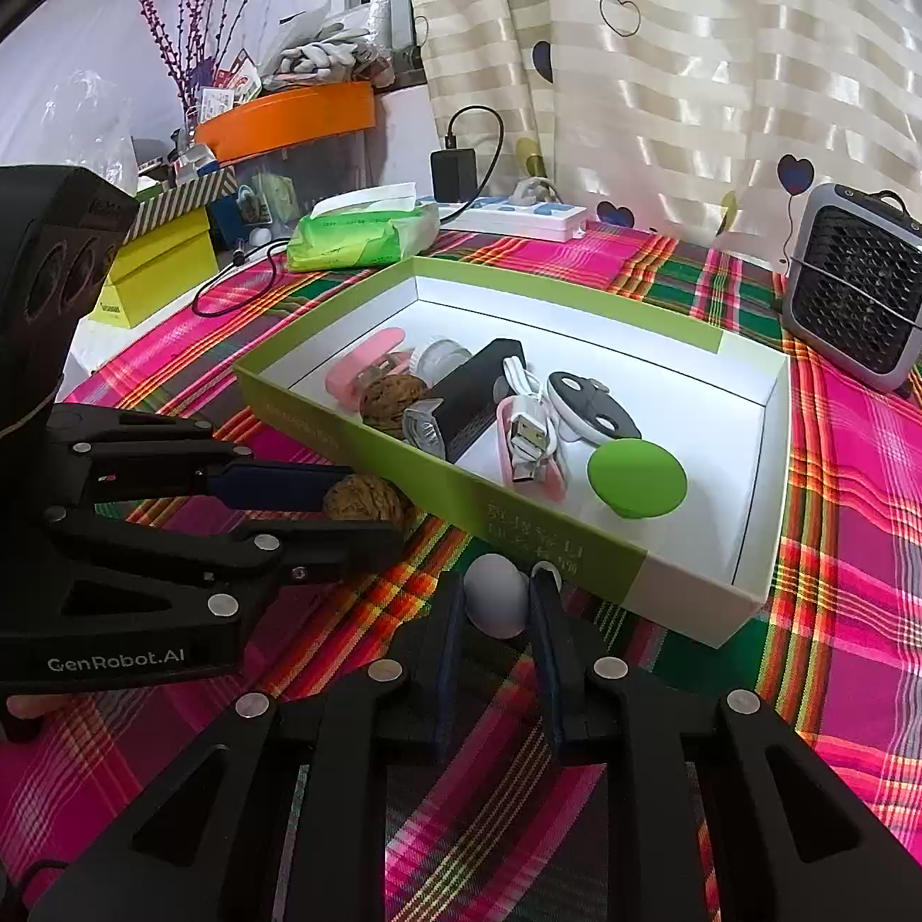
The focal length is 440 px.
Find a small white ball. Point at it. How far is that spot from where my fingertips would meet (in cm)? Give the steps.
Where the fingertips would meet: pixel (495, 595), depth ≈ 12.9 cm
Small white ball: pixel (496, 594), depth ≈ 12.0 cm
Forward = object depth - fingertip depth = 12.0 - 12.9 = -0.9 cm
Right of the fingertips ≈ 0.0 cm
Down from the fingertips ≈ -0.3 cm
Straight-line distance = sqrt(forward^2 + right^2 + down^2) = sqrt((-0.9)^2 + 0.0^2 + (-0.3)^2) = 0.9 cm
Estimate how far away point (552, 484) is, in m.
0.156
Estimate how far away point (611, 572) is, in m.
0.125
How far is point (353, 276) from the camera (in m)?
0.342
